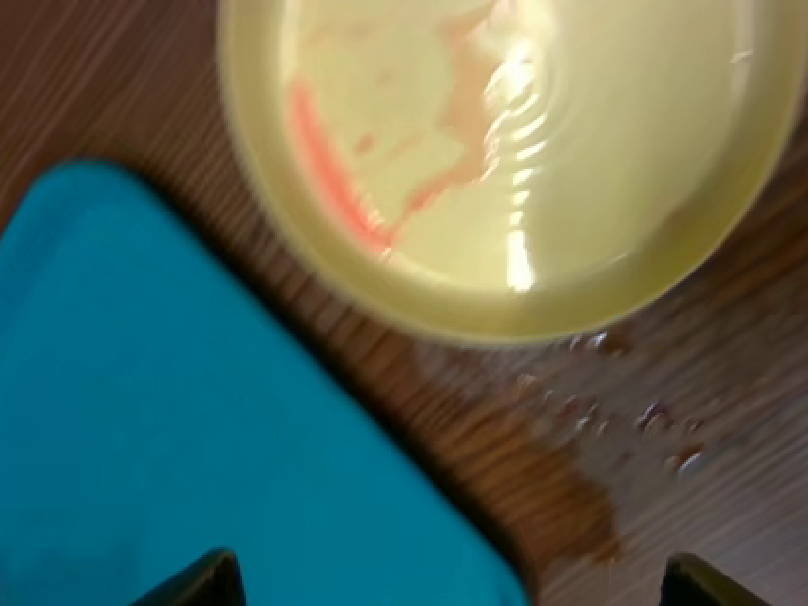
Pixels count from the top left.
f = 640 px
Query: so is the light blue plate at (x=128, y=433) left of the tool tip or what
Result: yes
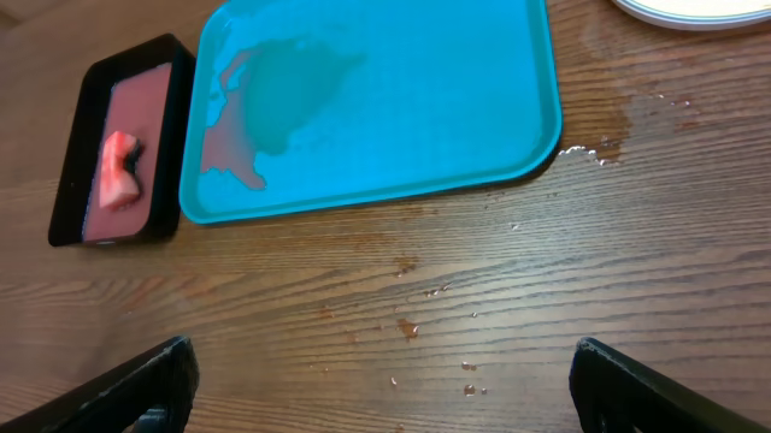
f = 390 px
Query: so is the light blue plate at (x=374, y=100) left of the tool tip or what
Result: yes
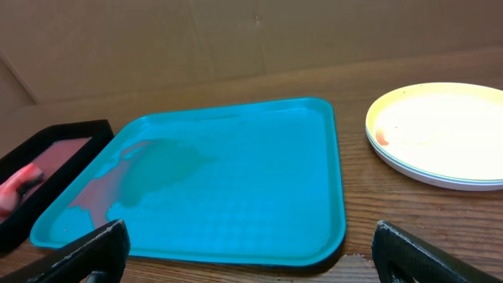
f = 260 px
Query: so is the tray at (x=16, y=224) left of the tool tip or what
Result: yes
